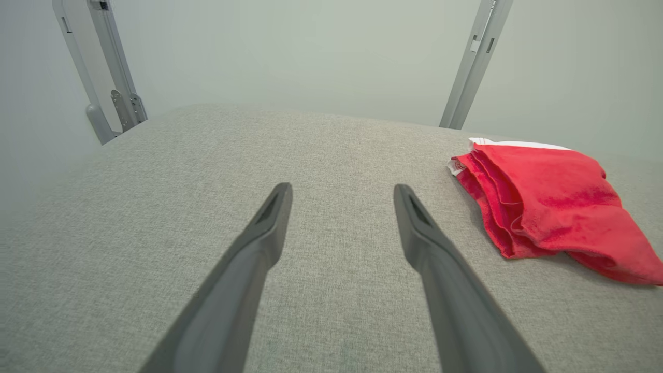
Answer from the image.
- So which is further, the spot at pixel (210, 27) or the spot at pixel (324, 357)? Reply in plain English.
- That would be the spot at pixel (210, 27).
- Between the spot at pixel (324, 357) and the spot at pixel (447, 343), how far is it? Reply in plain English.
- About 4.9 inches apart.
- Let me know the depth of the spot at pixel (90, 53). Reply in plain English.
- Estimated at 26.0 inches.
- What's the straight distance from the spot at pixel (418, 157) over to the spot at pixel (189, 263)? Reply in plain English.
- I'd say 11.3 inches.
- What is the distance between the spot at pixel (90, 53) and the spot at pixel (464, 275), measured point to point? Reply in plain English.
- 39.0 inches
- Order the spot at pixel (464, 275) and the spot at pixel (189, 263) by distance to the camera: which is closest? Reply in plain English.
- the spot at pixel (464, 275)
